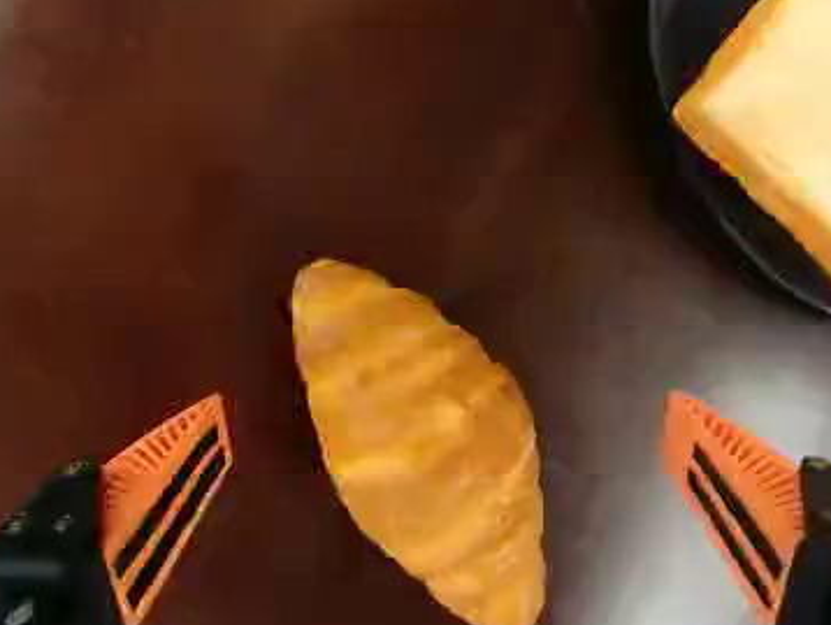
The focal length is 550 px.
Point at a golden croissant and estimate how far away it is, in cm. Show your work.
Position in the image: (425, 426)
Edges: (331, 474), (530, 419)
Span in the image = √((530 - 331)² + (474 - 419)²) = 206 px
Actual span ≈ 6.5 cm
Depth = focal length × actual span / span in the image = 550 × 6.5 / 206 = 17.4 cm
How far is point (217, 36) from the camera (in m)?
0.191
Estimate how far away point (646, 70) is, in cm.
22.3
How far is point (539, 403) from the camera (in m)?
0.216
